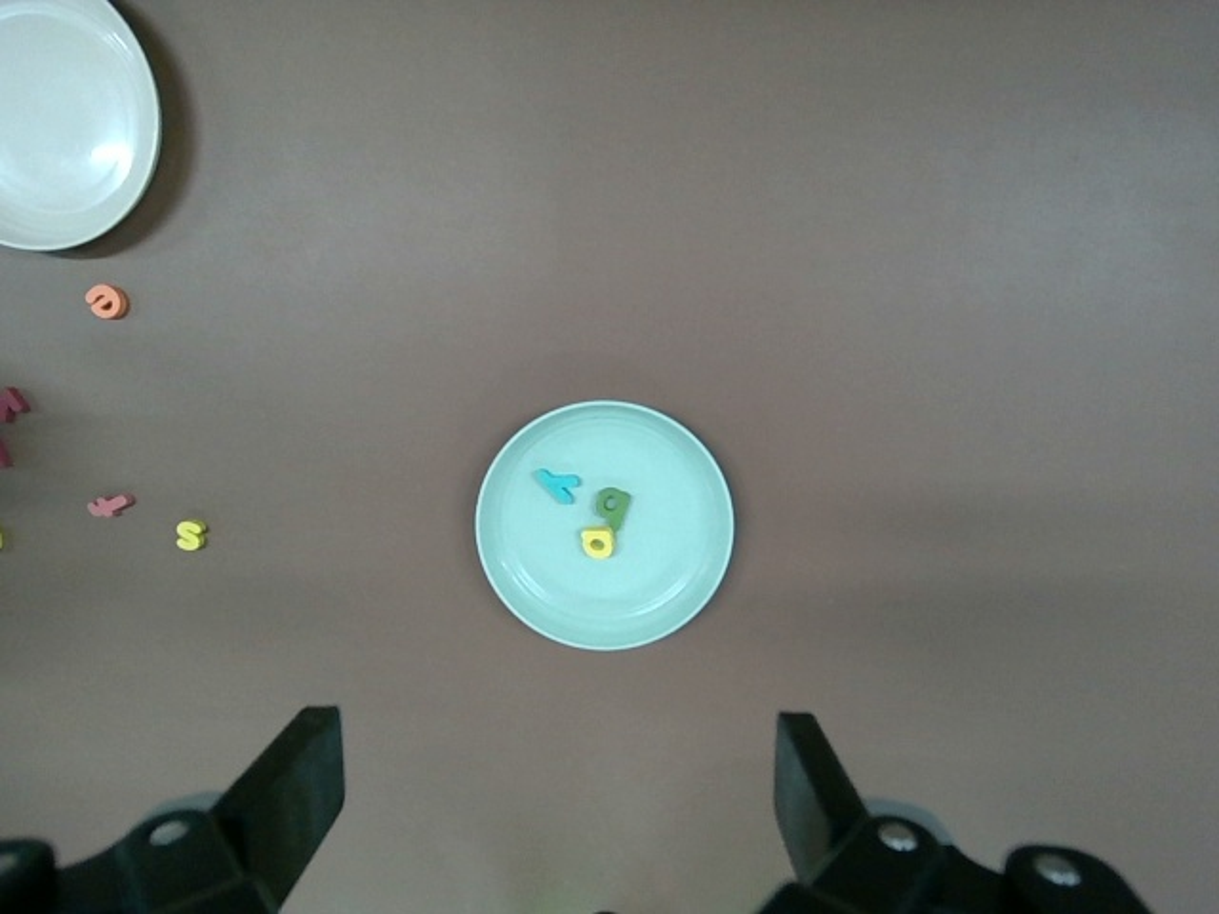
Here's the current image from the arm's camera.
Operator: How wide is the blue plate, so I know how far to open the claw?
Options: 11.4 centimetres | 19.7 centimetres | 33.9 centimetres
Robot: 19.7 centimetres
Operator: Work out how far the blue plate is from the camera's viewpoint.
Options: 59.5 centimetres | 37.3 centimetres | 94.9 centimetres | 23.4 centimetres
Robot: 59.5 centimetres
